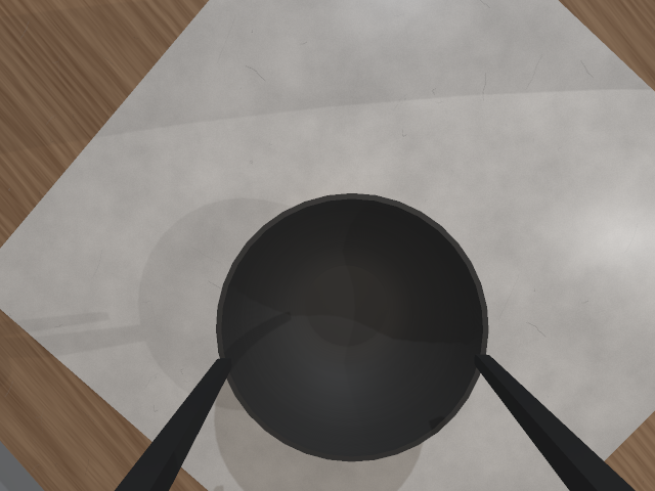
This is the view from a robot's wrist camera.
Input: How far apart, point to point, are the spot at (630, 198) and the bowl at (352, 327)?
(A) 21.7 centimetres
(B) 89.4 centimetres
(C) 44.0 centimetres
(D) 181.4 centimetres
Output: A
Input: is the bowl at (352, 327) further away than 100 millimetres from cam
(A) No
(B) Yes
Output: B
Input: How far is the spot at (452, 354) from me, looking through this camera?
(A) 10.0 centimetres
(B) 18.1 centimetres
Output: B
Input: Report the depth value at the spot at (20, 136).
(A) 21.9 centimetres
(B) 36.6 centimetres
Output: A
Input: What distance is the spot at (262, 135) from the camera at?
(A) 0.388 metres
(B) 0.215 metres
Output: B
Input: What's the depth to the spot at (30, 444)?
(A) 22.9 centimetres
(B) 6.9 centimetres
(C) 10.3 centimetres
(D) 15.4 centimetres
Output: A
